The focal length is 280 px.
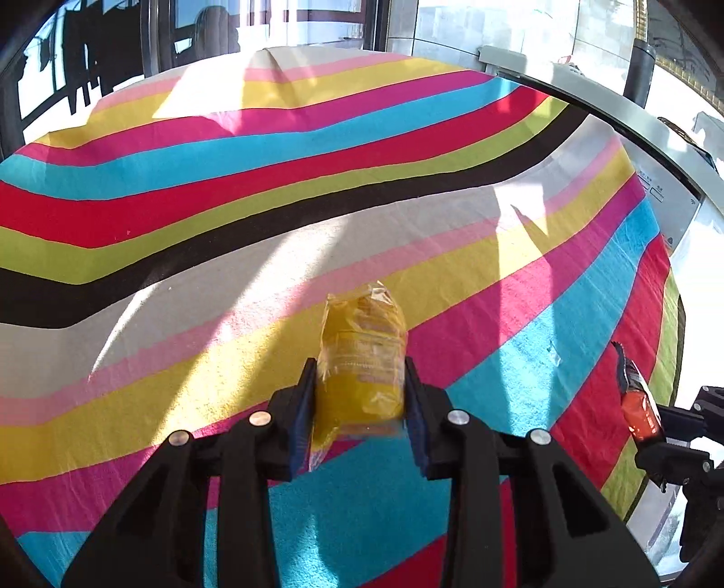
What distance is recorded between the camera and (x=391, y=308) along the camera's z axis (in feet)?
0.360

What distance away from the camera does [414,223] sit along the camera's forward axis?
0.802 feet

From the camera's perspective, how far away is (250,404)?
0.430 ft

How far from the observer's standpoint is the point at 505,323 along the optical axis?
0.177 m

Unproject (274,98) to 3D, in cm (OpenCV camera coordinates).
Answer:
(-12.3, -28.5, 31.1)

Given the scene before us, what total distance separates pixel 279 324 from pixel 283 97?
1.140 feet

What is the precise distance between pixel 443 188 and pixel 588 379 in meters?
0.254

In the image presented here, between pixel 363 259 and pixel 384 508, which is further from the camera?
pixel 363 259

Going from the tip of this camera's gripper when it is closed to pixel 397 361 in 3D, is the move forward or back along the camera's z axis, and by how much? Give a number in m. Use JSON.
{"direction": "back", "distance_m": 0.033}

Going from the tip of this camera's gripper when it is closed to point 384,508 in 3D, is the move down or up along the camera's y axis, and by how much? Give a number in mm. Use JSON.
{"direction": "down", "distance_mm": 63}

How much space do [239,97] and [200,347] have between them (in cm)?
33.8

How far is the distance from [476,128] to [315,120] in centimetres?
26.6

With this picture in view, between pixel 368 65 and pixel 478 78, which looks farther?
pixel 478 78

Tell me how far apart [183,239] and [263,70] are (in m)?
0.276

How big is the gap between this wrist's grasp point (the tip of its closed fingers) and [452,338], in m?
0.068

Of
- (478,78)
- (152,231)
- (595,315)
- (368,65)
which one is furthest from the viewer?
(478,78)

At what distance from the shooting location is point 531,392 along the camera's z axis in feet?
0.467

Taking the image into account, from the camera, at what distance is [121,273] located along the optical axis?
18.5 centimetres

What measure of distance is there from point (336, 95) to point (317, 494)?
0.476m

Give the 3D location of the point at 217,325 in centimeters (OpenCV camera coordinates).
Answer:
(-9.1, 1.8, 16.1)

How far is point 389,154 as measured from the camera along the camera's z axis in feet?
1.162

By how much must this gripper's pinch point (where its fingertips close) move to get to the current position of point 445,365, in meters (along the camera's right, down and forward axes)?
(0.050, 0.005, 0.023)

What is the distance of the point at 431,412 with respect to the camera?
0.081 meters

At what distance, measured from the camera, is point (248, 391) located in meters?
0.136

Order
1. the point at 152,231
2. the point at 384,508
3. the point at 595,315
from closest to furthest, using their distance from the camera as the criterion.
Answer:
the point at 384,508 < the point at 595,315 < the point at 152,231

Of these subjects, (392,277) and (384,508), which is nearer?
(384,508)

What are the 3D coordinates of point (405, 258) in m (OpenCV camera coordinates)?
(0.034, -0.030, 0.212)
